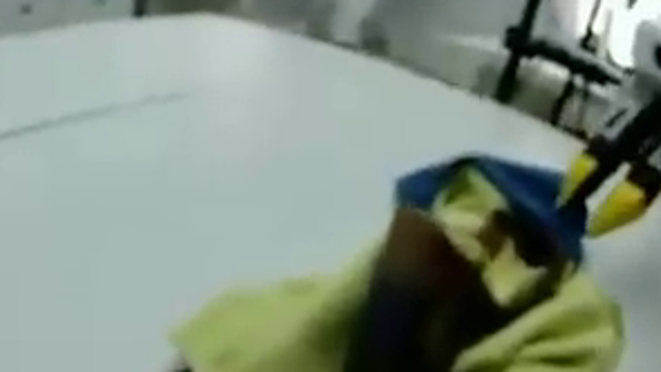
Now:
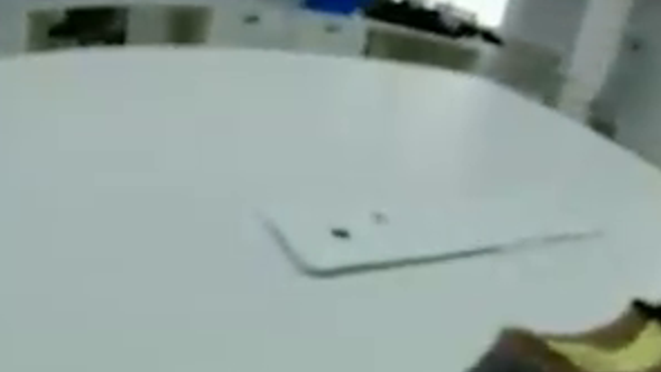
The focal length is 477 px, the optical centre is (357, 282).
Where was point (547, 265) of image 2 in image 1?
[146, 108]
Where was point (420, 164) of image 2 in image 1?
[90, 79]
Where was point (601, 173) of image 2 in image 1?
[264, 58]
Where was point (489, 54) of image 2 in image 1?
out of view
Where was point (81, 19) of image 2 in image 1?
out of view
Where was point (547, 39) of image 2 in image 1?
out of view
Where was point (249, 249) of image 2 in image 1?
out of view
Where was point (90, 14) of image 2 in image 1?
out of view
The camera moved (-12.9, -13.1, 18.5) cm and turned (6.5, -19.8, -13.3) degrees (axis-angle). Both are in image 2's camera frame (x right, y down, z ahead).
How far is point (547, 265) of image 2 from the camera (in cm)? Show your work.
Match in image 1: (146, 108)
Lens distortion: too large to triangulate
Estimated depth ≈ 27.1 cm
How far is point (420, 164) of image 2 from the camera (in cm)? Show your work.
Match in image 1: (90, 79)
Lens distortion: too large to triangulate
Estimated depth ≈ 36.5 cm
